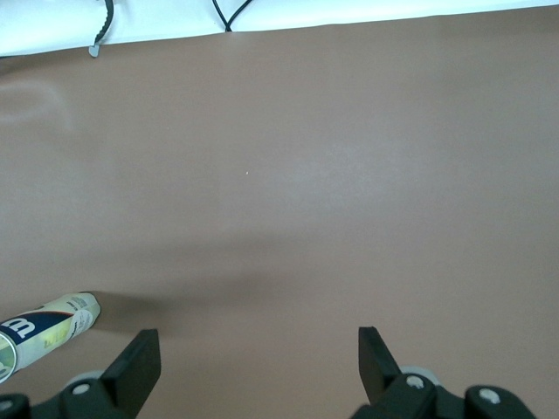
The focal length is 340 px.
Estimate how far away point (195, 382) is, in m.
0.645
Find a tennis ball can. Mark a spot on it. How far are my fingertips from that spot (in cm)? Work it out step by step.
Where the fingertips would meet: pixel (259, 333), depth ≈ 16.4 cm
Tennis ball can: pixel (44, 329), depth ≈ 49.7 cm
Forward = object depth - fingertip depth = 49.7 - 16.4 = 33.3 cm
Right of the fingertips ≈ -34.0 cm
Down from the fingertips ≈ 11.7 cm
Straight-line distance = sqrt(forward^2 + right^2 + down^2) = sqrt(33.3^2 + (-34.0)^2 + 11.7^2) = 49.0 cm
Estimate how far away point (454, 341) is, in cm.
62.7
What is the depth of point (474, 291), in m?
0.624
